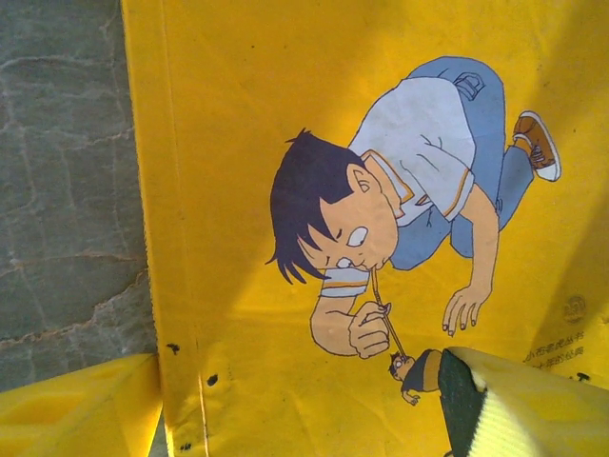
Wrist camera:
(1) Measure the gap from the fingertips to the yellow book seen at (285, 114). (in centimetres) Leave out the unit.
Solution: 6.3
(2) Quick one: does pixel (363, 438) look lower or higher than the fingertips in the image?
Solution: lower
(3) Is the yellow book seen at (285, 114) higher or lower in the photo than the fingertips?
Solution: higher
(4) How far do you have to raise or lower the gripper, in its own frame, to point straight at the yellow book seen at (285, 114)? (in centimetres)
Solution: 5.8 up
